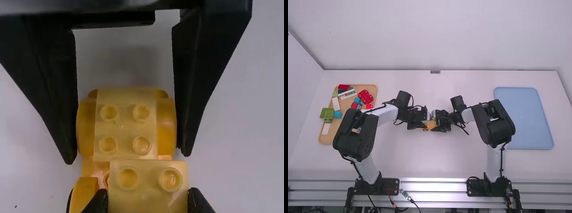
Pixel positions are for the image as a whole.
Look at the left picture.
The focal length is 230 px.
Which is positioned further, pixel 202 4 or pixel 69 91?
pixel 69 91

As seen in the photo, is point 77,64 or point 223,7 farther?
point 77,64

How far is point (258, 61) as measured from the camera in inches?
6.75

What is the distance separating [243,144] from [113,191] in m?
0.101

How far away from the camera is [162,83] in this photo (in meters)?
0.165

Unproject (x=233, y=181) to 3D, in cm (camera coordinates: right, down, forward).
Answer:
(5.8, 4.8, 14.1)

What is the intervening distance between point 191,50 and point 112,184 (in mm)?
64

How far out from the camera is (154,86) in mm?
164

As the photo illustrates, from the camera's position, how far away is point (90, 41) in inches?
7.00

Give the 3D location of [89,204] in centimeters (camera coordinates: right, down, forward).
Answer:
(-1.8, 3.4, 7.5)

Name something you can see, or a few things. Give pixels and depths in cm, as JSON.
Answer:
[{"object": "pale yellow brick", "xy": [147, 211], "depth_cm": 8.3}]

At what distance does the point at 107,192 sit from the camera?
8.7 cm

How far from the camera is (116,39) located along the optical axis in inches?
7.02

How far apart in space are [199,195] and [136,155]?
35 millimetres

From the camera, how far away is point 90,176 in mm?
115

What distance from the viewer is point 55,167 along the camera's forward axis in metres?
0.145

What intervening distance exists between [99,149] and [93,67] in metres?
0.083

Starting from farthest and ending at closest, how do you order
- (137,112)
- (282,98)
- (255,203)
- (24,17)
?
(282,98) → (255,203) → (137,112) → (24,17)
